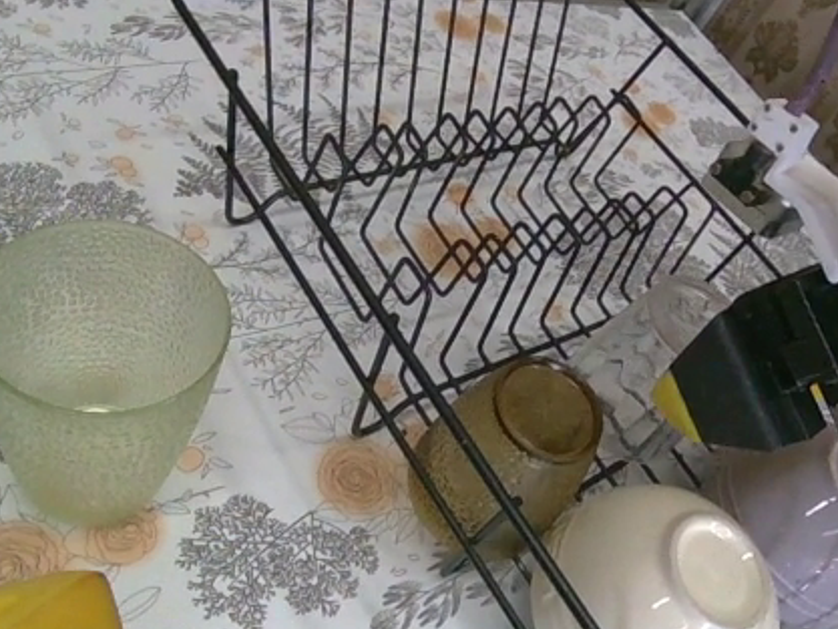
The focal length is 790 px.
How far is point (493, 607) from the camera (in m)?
0.368
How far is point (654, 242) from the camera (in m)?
0.597
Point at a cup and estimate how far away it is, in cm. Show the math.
Location: (97, 318)
Endpoints: (32, 498), (131, 226)
Size in the image = √((131 - 32)² + (498 - 226)²) = 289 px
Actual size ≈ 10.8 cm
Depth = focal length × actual size / size in the image = 790 × 10.8 / 289 = 29.5 cm
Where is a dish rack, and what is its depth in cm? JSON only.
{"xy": [487, 153], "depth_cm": 54.5}
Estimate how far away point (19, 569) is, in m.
0.299
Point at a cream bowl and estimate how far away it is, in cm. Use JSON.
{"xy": [666, 569], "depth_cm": 31.4}
